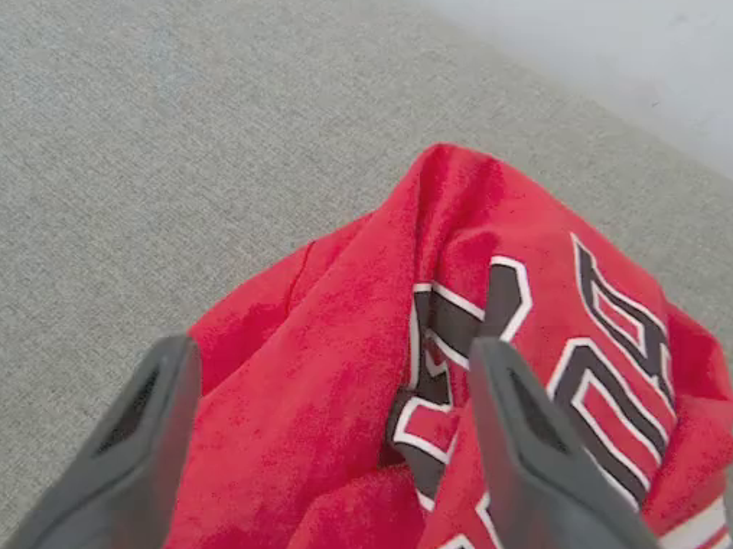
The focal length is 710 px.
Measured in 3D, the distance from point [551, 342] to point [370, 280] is 57 mm.
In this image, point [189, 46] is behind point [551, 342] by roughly 141 mm.
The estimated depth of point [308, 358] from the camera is 213 mm.
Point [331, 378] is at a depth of 206 mm.
